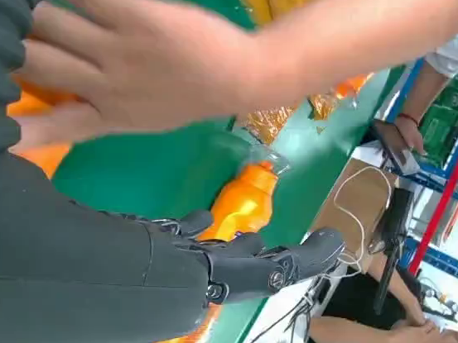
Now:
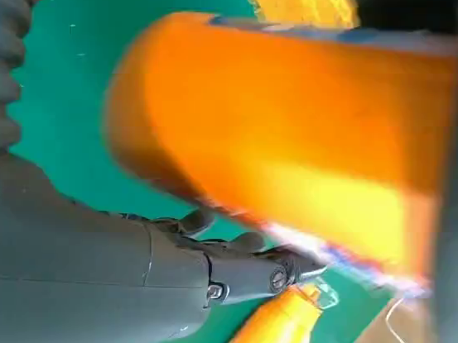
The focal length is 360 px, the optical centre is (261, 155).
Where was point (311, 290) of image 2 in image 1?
[266, 162]
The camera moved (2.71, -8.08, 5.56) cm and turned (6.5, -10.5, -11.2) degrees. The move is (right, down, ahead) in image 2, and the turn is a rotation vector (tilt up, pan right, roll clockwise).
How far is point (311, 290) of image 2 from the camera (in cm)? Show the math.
In image 1: (266, 162)
Lens distortion: small
Corrected for the turn = (266, 162) rotated by (-6.5, 10.5, 11.2) degrees = (327, 211)
Disparity in y = 211 - 290 = -79 px
Pixels from centre = 211 - 155 = 56 px
Depth = (focal length * move down - pixels from centre * move ahead) / disparity = (360 * (-8.08) - 56 * 5.56) / (-79) = (-2908.8 - 311.36) / (-79) = -3220.16 / (-79) = 40.8 cm
